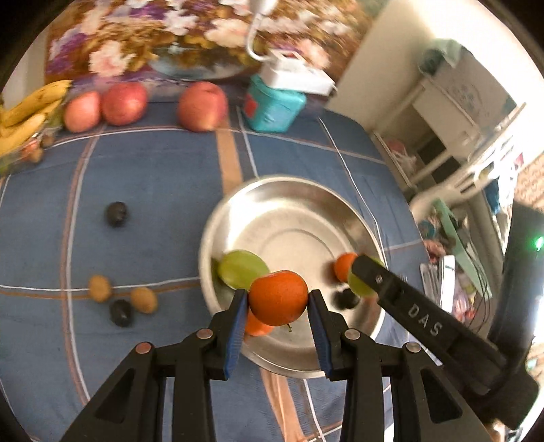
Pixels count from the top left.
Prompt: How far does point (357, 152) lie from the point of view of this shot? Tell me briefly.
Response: The camera is 42.1 centimetres from point (357, 152).

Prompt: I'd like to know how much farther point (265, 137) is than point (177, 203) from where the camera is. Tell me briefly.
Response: Just about 10.1 centimetres.

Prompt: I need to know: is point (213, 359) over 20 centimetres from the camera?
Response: Nope

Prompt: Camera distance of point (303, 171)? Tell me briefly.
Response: Estimated at 30.8 centimetres.

